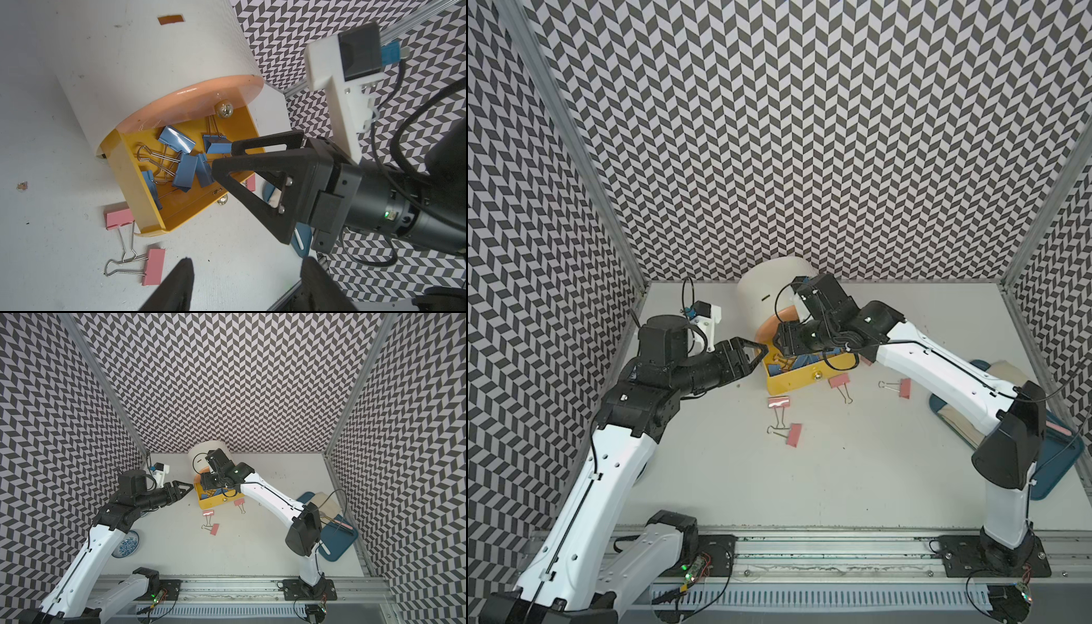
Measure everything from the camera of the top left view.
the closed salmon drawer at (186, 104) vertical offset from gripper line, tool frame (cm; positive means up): +5
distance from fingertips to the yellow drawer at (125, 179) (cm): 18
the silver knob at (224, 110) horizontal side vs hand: left
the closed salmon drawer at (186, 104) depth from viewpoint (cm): 19
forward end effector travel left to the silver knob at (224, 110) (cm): 17
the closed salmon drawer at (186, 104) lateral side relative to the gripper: left
